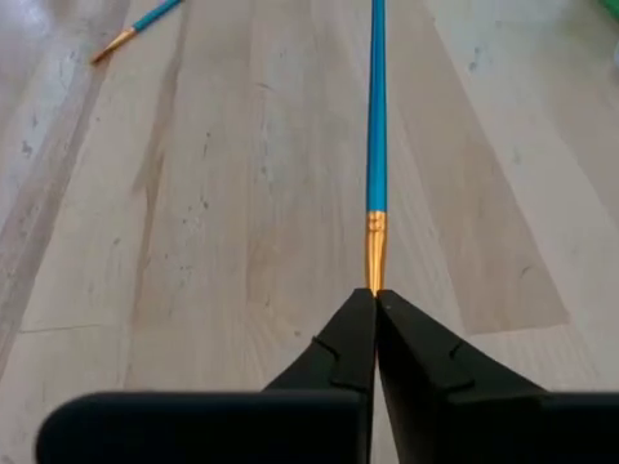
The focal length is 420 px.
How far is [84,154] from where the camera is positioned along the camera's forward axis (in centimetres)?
23.4

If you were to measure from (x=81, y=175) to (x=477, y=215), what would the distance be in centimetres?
20.6

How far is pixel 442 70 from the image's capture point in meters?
0.279

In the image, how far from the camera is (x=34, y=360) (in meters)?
0.167

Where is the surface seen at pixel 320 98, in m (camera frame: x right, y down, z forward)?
(0.007, -0.084, 0.261)

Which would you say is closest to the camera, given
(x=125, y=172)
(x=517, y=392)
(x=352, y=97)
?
(x=517, y=392)

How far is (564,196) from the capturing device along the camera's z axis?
0.213 meters

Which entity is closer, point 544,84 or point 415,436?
point 415,436

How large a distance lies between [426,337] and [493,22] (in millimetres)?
325

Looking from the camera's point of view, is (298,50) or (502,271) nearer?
(502,271)

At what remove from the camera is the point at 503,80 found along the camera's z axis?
27.2cm

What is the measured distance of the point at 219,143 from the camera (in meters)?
0.238

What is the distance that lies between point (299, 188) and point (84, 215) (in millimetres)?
106

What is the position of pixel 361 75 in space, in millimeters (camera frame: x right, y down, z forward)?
(35, -104, 276)

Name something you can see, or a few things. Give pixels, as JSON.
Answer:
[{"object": "orange ferrule", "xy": [373, 258]}]

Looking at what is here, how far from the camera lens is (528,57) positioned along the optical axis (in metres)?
0.288

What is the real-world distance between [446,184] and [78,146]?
0.204m

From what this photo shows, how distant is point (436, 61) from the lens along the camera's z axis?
285 millimetres
